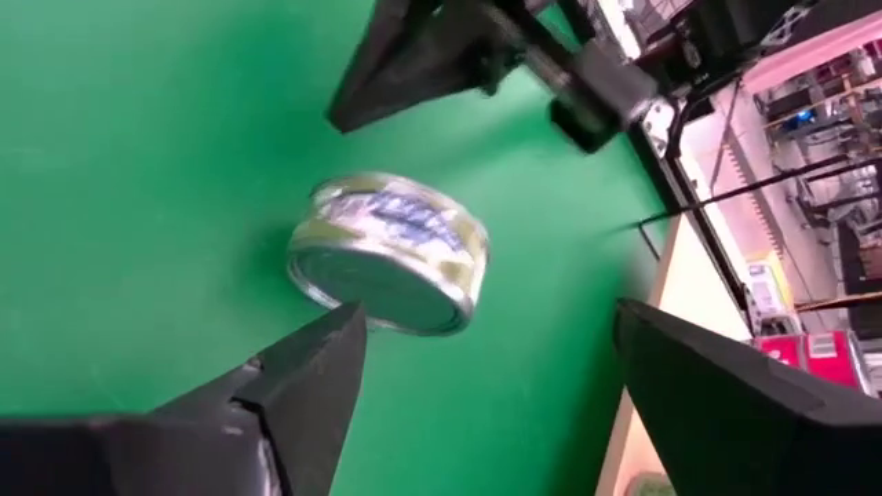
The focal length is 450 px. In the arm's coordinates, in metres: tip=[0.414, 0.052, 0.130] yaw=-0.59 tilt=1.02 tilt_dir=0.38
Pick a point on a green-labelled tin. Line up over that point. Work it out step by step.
Green-labelled tin: at (387, 248)
Where the gripper would land: (266, 376)
Gap right in the image ≈ 0.004 m
Gap up in the image ≈ 0.037 m
Image right, in the arm's axes = (cos(yaw), sin(yaw)) = (cos(-0.59), sin(-0.59)) = (0.831, -0.556)
Image up, in the arm's axes = (-sin(yaw), cos(yaw)) = (0.556, 0.831)
Move = gap right × image right + gap up × image up = 0.004 × (0.831, -0.556) + 0.037 × (0.556, 0.831) = (0.024, 0.029) m
Goal = tip + move = (0.414, 0.052) + (0.024, 0.029) = (0.438, 0.081) m
Distance to move = √(0.024² + 0.029²) = 0.038 m
Lined up before moving (within 0.02 m)? 0.038 ≥ 0.02, so no
